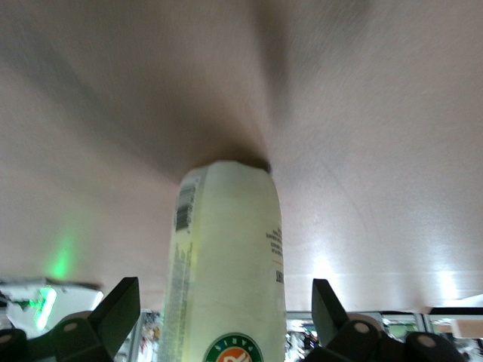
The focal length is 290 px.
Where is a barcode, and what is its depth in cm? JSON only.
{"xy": [189, 190], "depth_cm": 18.7}
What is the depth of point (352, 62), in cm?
12.8
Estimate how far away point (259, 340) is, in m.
0.144
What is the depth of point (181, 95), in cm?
14.8
